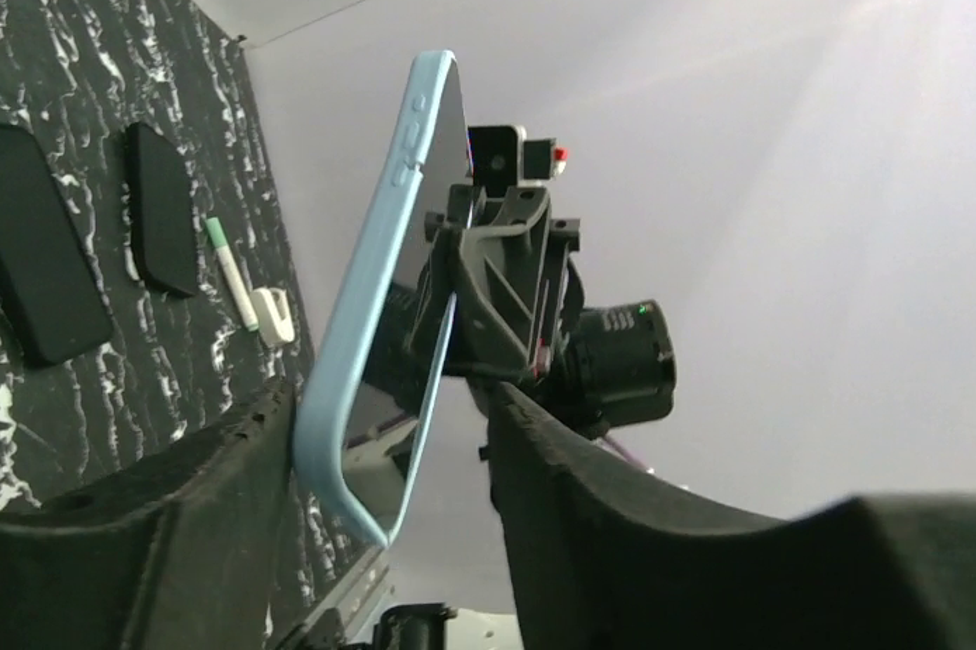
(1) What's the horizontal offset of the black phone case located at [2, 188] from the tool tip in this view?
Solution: 236mm left
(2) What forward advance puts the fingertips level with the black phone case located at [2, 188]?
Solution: 210mm
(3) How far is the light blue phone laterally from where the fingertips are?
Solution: 5mm left
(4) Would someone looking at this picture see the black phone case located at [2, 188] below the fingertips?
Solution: no
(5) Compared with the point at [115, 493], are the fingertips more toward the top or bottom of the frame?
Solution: top
